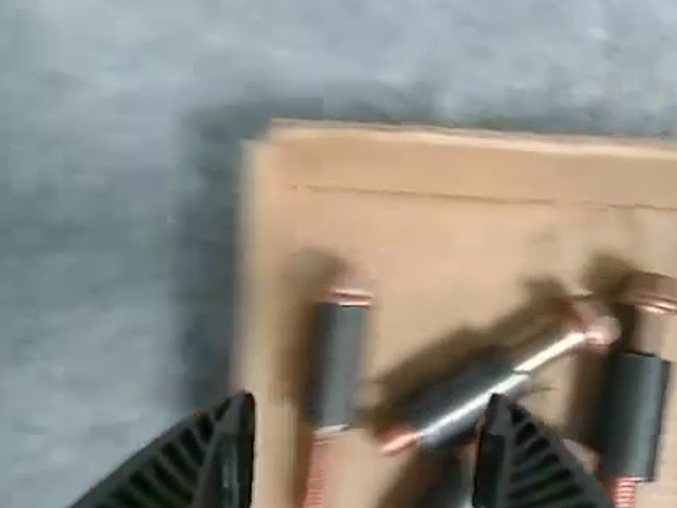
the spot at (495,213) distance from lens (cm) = 22.9
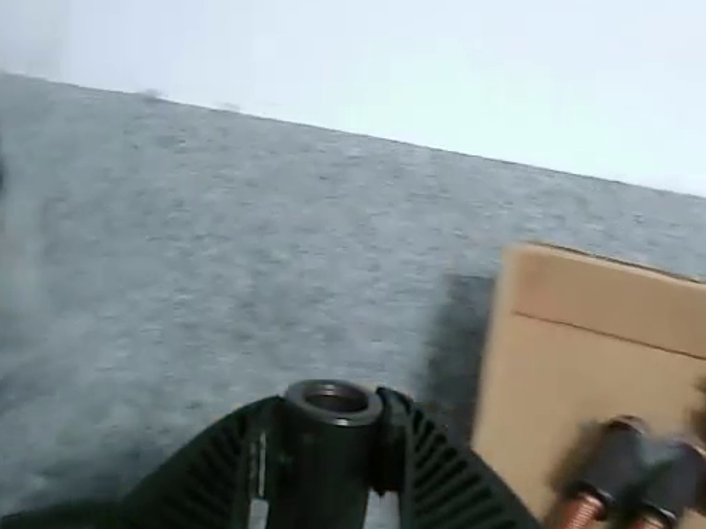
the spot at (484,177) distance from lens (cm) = 42.5
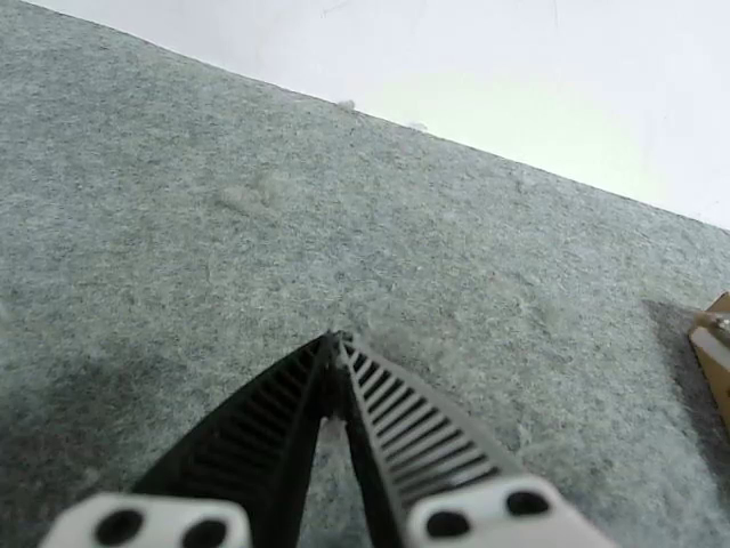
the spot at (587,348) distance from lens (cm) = 30.1
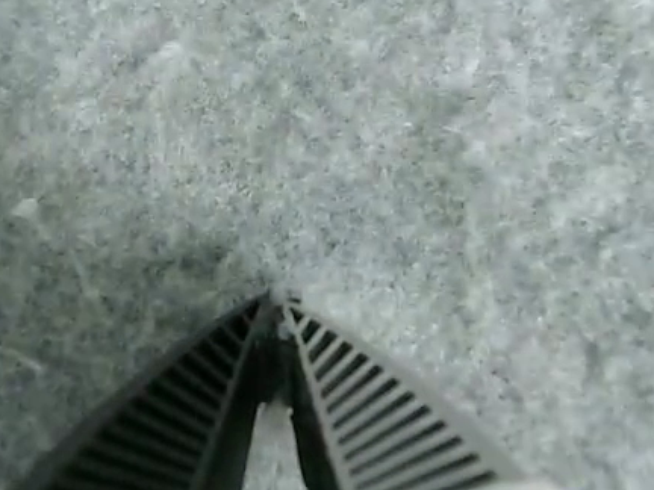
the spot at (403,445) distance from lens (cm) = 9.2
